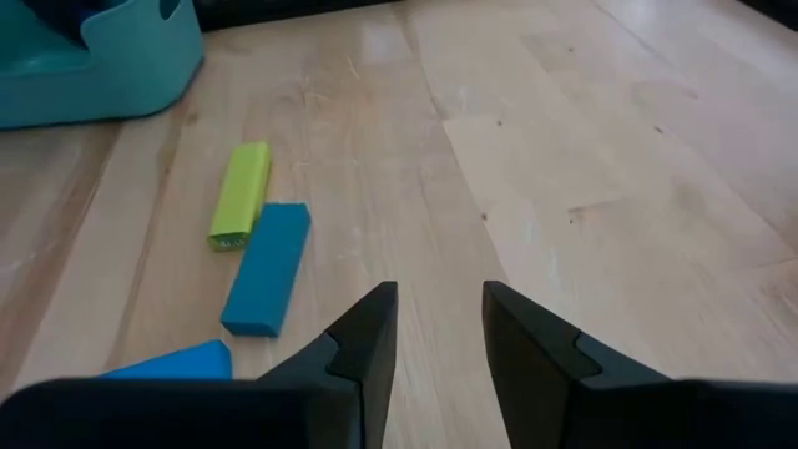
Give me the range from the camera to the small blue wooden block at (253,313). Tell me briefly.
About 18.3 cm.
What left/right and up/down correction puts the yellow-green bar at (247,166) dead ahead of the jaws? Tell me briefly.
Shift 10.5 cm left and 0.3 cm up.
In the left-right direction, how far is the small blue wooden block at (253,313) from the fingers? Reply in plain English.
7.7 cm left to line up with the small blue wooden block at (253,313).
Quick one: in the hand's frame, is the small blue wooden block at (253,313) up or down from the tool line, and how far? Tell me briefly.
It's 4.5 cm down in the gripper's frame.
